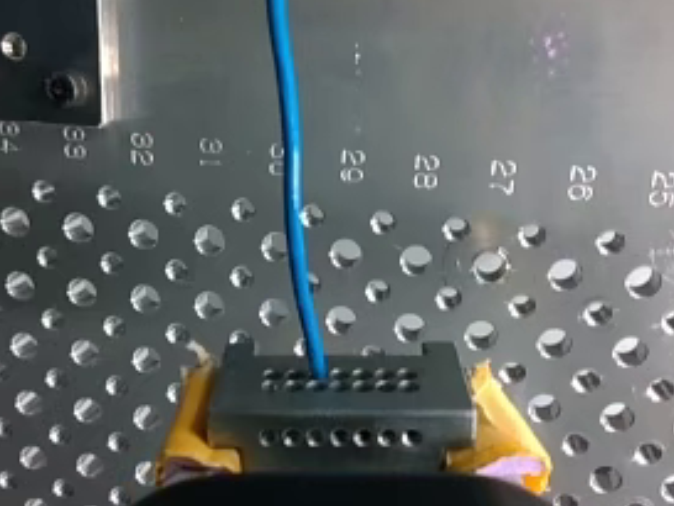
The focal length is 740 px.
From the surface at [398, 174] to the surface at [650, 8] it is 7.2 cm.
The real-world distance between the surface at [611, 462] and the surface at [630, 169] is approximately 8.5 cm.
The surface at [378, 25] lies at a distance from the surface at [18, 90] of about 10.0 cm.
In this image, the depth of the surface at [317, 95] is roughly 19.9 cm.
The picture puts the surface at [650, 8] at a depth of 18.3 cm.
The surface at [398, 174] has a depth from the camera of 20.2 cm.
